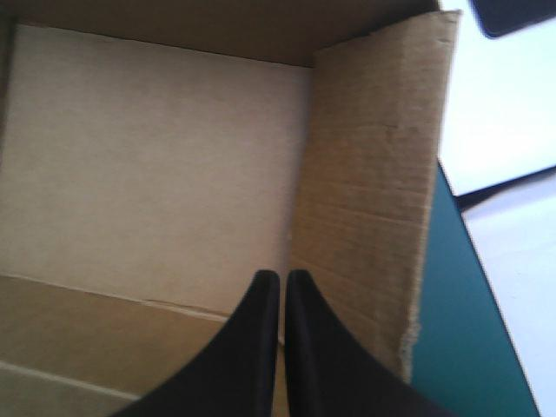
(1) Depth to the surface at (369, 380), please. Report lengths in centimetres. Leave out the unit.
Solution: 7.0
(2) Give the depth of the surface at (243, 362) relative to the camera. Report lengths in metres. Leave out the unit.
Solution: 0.074
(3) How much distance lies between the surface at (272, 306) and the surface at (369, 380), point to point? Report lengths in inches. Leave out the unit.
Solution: 1.3
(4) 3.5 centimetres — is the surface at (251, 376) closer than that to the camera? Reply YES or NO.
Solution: NO
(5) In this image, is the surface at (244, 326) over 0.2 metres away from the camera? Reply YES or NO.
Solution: NO
